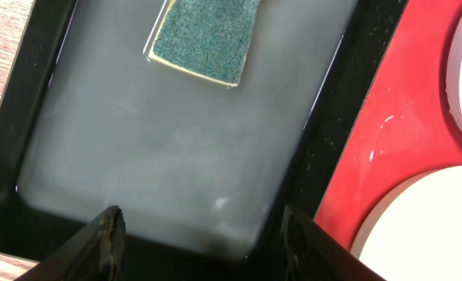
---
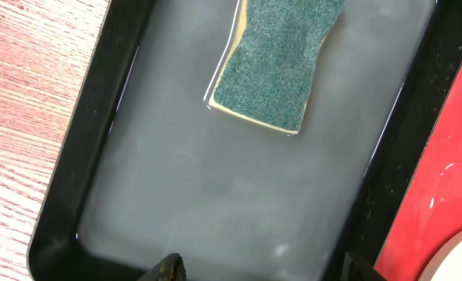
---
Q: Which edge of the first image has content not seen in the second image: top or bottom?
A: Bottom.
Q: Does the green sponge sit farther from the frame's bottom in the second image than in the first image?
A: No.
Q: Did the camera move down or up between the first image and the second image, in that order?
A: Up.
